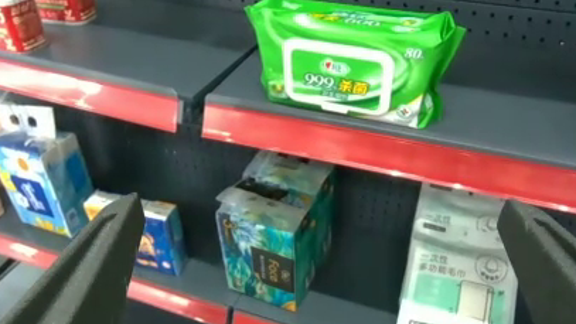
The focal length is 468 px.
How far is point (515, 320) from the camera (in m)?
0.802
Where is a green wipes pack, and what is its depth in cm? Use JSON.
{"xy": [354, 61], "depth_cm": 45.2}
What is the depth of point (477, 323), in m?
0.714
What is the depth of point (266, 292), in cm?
78.1
